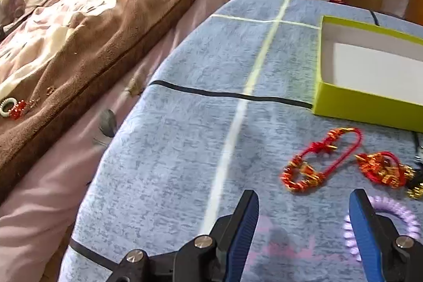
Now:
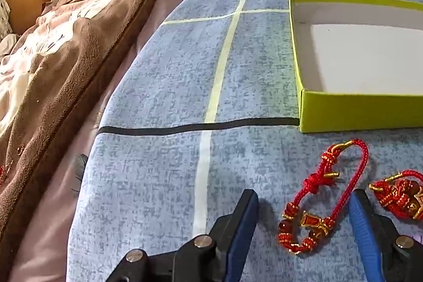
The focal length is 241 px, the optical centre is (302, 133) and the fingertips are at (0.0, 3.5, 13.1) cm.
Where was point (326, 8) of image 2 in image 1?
[349, 31]
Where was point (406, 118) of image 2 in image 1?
[392, 119]
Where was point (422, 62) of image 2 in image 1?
[418, 86]
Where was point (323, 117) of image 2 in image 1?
[330, 104]
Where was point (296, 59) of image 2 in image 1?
[319, 64]
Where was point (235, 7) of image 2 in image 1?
[275, 15]
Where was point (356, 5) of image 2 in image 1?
[375, 34]
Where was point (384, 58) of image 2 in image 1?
[388, 77]
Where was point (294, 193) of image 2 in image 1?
[301, 149]
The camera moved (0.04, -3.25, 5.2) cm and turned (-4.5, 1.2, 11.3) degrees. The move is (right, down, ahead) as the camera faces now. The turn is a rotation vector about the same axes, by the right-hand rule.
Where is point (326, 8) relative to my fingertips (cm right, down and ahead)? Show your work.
Same point in image 1: (349, 31)
Lens distortion: too large to triangulate
Depth ~ 22.1 cm
Right of the camera ~ 2.4 cm
Down from the camera ~ -12.8 cm
Offset = (right, down, depth) - fingertips = (2.4, -12.8, 22.1) - (0.0, 3.5, 13.1) = (2.4, -16.3, 9.0) cm
Would the fingertips close on that exact spot? no
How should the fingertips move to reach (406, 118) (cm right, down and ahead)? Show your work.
Same point in image 1: (392, 119)
Lens distortion: small
Without the rotation = (392, 119) rotated by (4.5, -1.2, -11.3) degrees = (381, 83)
Disparity in y = 83 - 118 = -35 px
Pixels from centre = 83 - 133 = -50 px
Depth = (focal length * move down - pixels from centre * move ahead) / disparity = (241 * (-3.25) - (-50) * 5.2) / (-35) = (-783.25 - (-260)) / (-35) = -523.25 / (-35) = 14.9 cm
Right of the camera ~ 6.9 cm
Down from the camera ~ -1.0 cm
Offset = (right, down, depth) - fingertips = (6.9, -1.0, 14.9) - (0.0, 3.5, 13.1) = (6.9, -4.5, 1.8) cm
Would the fingertips close on that exact spot? no
